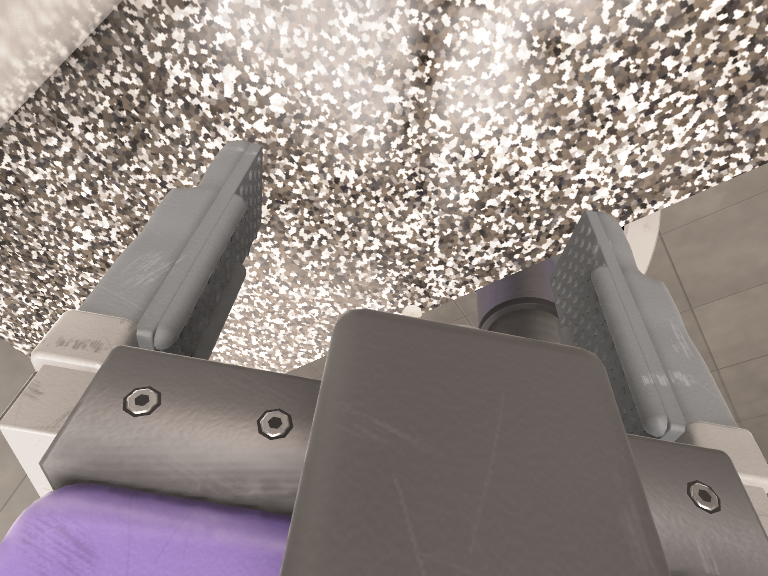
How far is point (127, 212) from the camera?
45.5cm

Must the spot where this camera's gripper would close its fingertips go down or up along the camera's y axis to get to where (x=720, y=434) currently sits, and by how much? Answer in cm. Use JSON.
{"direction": "down", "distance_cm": 4.9}

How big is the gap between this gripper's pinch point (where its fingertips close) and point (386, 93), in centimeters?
24.1

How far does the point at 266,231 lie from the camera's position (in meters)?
0.45

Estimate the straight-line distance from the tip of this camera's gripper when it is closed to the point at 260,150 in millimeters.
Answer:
50

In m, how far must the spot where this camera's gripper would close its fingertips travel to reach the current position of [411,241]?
0.29

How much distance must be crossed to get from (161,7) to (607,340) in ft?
1.20

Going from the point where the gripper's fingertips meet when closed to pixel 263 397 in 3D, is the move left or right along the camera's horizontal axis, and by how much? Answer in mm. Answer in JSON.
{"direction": "left", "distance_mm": 27}

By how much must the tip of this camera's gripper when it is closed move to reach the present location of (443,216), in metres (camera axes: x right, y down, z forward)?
(0.040, -0.038, 0.267)

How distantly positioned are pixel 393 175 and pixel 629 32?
18.5cm

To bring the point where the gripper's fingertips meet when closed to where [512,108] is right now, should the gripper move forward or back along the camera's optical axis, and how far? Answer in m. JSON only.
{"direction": "forward", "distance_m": 0.207}

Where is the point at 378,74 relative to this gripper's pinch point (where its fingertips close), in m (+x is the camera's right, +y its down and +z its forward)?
(-0.014, -0.129, 0.202)

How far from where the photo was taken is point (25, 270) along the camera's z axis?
1.679ft

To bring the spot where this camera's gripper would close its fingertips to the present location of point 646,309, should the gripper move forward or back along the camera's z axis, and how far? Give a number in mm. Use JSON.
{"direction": "back", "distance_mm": 39}

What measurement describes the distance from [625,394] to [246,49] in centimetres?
34.6

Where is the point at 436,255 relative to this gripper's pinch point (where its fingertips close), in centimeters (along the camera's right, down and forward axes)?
(3.6, -0.7, 29.2)

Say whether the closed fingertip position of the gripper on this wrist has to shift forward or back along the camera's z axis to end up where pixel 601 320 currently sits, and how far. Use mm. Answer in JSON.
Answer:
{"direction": "back", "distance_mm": 31}

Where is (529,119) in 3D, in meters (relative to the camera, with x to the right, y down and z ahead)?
(0.105, -0.122, 0.367)

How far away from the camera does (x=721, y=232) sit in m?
1.35

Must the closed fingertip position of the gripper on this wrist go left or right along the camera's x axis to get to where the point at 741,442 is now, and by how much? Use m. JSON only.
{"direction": "right", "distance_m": 0.054}
